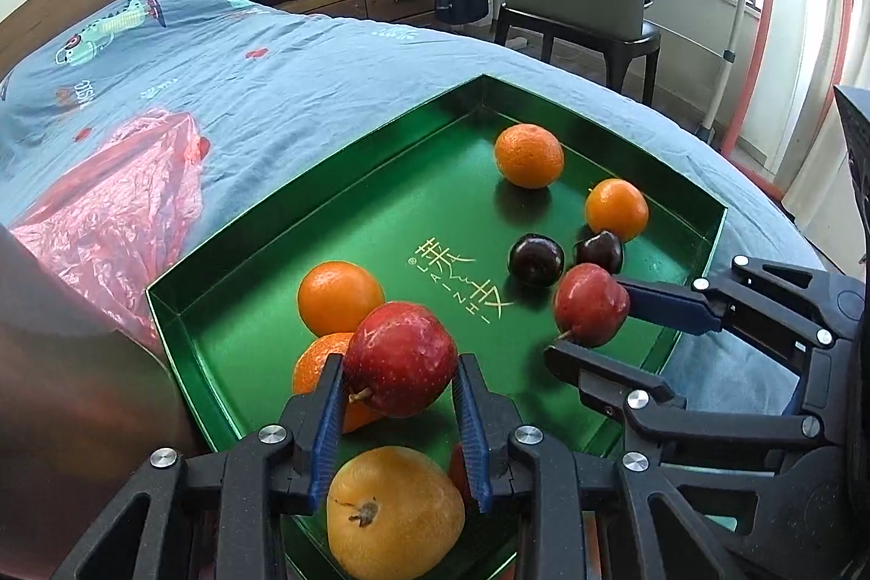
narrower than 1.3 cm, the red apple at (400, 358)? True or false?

False

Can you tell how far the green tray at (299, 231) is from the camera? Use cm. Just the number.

23.1

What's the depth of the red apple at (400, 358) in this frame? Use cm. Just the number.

10.0

